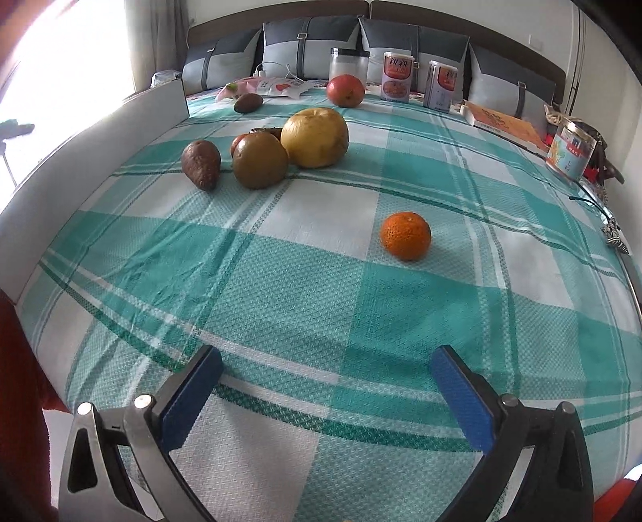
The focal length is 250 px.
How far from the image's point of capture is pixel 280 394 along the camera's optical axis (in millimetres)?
100

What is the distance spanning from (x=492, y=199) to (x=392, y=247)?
0.505 feet

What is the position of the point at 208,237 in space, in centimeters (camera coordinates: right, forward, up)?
(-8.1, 15.8, 2.7)

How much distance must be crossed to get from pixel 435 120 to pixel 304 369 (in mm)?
471

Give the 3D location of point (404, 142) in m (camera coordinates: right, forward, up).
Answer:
(0.101, 0.267, 0.169)

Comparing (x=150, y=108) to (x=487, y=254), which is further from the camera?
(x=150, y=108)

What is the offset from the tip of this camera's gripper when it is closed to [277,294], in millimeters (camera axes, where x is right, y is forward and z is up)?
(-26, 2, 27)

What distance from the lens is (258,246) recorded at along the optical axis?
152mm

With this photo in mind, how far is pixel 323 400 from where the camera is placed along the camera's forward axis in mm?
98

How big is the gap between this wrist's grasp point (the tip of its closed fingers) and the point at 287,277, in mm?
43

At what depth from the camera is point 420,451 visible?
8.2 centimetres

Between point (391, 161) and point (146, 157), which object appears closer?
point (391, 161)

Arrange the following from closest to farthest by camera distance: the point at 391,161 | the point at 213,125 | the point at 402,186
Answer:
the point at 402,186 → the point at 391,161 → the point at 213,125

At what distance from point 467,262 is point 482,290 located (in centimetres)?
2.3

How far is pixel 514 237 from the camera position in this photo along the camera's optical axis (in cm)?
16.5

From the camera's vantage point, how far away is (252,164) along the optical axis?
0.172m

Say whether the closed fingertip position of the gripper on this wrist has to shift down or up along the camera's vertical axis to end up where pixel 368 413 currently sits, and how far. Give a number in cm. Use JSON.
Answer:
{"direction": "down", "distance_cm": 2.3}

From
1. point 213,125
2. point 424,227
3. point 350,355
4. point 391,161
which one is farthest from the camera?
point 213,125

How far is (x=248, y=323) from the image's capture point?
12.0cm

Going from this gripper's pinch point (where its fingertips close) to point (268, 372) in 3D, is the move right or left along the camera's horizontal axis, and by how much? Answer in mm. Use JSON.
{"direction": "left", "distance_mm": 27}

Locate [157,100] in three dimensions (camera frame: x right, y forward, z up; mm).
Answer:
(-314, 295, 330)

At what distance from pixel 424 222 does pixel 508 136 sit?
1.520 feet

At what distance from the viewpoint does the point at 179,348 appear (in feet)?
0.361

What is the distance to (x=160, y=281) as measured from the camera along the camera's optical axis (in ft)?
0.441

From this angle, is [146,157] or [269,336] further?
[146,157]

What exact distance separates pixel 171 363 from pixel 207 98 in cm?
74.6

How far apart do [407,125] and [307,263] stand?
0.319 metres
